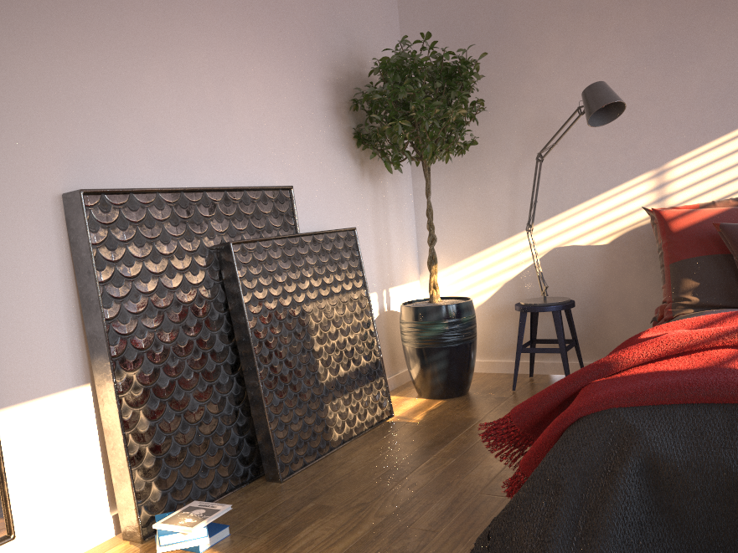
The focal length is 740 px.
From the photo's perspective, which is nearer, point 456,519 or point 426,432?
point 456,519

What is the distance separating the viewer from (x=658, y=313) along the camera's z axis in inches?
148

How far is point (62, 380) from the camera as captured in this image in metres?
2.48

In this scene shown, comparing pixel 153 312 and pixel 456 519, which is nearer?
pixel 456 519

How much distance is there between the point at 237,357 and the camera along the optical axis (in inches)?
122

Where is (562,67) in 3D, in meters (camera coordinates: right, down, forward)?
(1.11, -1.20, 4.35)

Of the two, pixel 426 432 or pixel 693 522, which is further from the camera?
pixel 426 432

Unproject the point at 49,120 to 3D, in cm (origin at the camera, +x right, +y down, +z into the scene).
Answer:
(-108, -53, 249)

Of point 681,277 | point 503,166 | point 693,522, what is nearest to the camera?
point 693,522

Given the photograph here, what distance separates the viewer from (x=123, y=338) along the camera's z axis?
258cm

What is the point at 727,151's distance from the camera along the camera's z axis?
3.99 metres

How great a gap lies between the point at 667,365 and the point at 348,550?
45.7 inches

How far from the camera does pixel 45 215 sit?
8.07ft

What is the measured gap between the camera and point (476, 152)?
466 centimetres

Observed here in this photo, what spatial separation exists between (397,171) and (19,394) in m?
2.90

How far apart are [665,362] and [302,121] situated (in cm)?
222

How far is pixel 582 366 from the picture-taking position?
434 cm

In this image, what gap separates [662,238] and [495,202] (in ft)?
3.96

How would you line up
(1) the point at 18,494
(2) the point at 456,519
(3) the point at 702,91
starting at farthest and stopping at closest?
(3) the point at 702,91 > (2) the point at 456,519 > (1) the point at 18,494

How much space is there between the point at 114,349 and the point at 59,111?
0.83 metres

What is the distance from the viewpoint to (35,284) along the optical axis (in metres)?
2.41

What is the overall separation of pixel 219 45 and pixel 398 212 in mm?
1766

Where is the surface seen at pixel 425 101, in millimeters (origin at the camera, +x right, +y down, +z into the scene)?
(297, -930, 4008)
